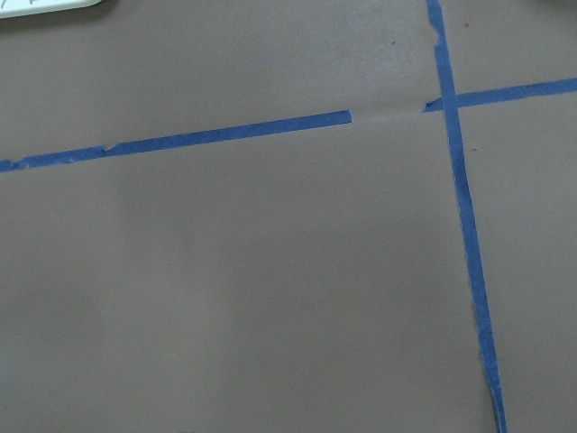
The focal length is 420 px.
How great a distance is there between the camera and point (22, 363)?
1.048 feet

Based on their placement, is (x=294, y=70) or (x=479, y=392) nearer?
(x=479, y=392)

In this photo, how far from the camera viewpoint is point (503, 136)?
0.983ft

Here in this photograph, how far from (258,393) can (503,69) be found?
296 millimetres

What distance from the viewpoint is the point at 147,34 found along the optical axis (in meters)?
0.34

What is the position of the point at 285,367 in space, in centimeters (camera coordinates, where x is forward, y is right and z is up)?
(29.9, -0.3, -10.9)

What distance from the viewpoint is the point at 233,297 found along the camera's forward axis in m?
0.31

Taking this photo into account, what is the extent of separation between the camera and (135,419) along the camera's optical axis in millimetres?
306

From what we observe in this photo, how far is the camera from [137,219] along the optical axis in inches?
12.67

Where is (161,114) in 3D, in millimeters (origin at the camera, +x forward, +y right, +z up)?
(329, -101, 80)

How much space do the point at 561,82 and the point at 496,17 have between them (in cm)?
6.7

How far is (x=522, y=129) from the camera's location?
29.9 centimetres

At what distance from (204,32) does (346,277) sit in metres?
0.22

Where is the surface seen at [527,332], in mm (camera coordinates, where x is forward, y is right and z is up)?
(285, 163, -80)

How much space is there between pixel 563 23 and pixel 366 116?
159mm

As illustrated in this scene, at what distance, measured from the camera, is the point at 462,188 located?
29.9 centimetres

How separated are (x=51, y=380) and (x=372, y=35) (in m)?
0.36

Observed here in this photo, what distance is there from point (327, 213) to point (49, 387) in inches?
9.79

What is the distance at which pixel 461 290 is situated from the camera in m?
0.29

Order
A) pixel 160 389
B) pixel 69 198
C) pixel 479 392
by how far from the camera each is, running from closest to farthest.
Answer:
pixel 479 392, pixel 160 389, pixel 69 198

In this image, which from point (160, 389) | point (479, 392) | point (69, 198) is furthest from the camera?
point (69, 198)

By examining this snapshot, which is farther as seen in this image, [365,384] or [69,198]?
[69,198]

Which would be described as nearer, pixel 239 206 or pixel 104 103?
pixel 239 206
